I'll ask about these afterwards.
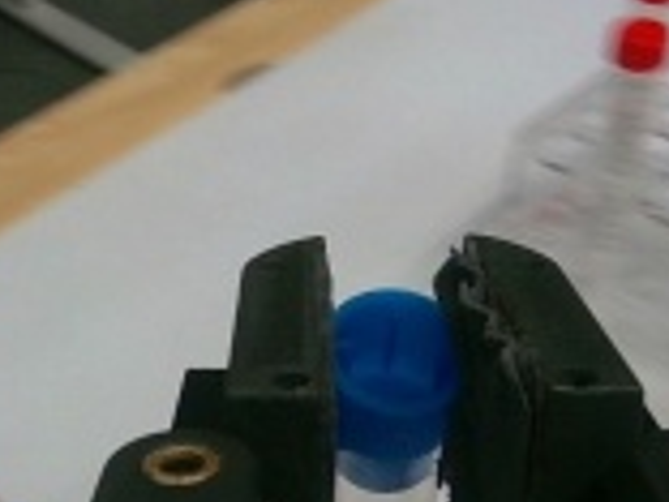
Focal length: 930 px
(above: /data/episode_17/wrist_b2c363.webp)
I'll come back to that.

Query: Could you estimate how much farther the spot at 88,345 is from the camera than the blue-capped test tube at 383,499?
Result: ~29.6 cm
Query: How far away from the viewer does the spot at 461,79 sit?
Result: ~54.1 cm
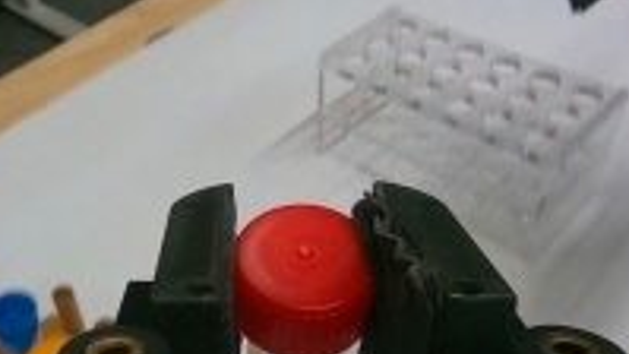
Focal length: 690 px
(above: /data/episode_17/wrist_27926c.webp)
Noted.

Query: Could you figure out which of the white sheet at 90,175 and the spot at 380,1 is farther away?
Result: the spot at 380,1
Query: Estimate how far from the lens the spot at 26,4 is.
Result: ~183.1 cm
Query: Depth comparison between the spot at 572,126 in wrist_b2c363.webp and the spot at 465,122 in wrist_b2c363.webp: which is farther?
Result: the spot at 465,122 in wrist_b2c363.webp
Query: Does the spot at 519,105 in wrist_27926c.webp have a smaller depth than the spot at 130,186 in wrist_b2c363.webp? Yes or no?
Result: yes
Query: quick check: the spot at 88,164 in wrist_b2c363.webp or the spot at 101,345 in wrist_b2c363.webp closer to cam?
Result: the spot at 101,345 in wrist_b2c363.webp
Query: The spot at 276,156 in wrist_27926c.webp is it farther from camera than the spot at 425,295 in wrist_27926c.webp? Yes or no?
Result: yes
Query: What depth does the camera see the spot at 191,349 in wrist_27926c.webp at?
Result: ~7.6 cm
